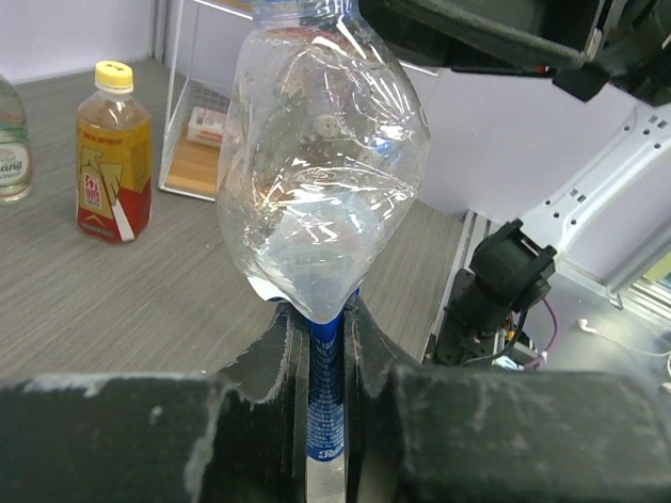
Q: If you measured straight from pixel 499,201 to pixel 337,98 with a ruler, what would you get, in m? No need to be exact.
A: 0.75
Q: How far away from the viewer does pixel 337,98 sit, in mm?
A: 97
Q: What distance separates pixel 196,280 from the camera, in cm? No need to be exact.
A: 46
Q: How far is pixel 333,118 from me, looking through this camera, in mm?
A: 97
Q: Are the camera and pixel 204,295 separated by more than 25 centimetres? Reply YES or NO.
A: YES
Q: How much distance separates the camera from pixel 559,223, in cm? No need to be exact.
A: 45
